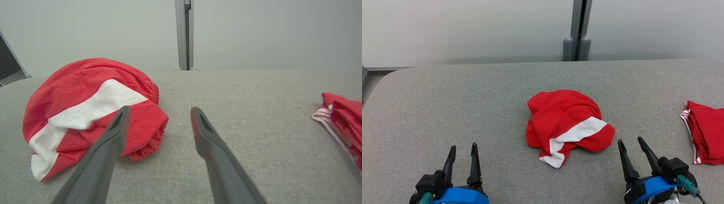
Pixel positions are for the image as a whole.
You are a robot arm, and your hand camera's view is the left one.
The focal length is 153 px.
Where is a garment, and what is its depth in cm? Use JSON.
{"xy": [88, 102], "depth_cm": 17.2}
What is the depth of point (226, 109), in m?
0.230
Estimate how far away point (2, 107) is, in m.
0.337
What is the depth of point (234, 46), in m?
0.588
